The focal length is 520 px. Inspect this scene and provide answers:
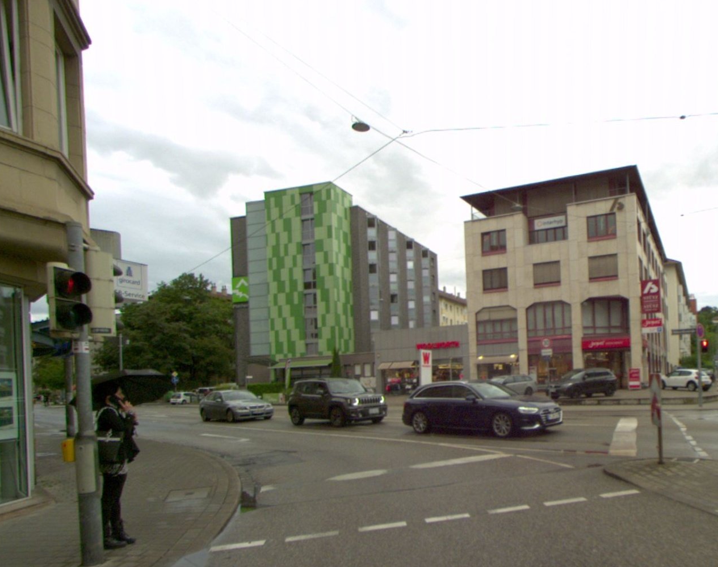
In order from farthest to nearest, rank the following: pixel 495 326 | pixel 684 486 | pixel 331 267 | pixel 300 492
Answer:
1. pixel 331 267
2. pixel 495 326
3. pixel 300 492
4. pixel 684 486

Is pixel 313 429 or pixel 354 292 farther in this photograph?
pixel 354 292

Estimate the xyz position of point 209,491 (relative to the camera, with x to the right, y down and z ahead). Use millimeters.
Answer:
(-2298, 3332, 8739)

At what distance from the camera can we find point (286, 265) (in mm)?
60482

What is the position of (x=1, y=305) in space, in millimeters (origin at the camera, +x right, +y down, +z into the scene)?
(-4682, 428, 8773)

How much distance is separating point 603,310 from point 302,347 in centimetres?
3259

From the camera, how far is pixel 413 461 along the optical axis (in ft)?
32.4

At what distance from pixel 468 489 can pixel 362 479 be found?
2248 millimetres

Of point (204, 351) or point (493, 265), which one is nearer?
point (493, 265)

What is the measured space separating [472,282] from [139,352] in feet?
176

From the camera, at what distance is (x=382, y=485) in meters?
8.03

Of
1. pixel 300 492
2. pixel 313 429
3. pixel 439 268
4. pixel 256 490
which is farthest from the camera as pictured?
pixel 439 268

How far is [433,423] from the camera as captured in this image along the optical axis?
13.4 m

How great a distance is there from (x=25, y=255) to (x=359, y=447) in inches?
303

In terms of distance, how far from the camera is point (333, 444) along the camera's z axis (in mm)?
13721

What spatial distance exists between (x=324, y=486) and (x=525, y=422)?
16.5 feet

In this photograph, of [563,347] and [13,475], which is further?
[563,347]

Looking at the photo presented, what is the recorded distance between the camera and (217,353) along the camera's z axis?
8627cm

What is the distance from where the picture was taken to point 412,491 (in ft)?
24.3

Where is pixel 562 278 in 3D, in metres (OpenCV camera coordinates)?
(15.36, -0.65, 37.11)

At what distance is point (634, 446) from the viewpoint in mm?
9476

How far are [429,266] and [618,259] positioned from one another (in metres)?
41.6

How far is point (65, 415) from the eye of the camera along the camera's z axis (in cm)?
519
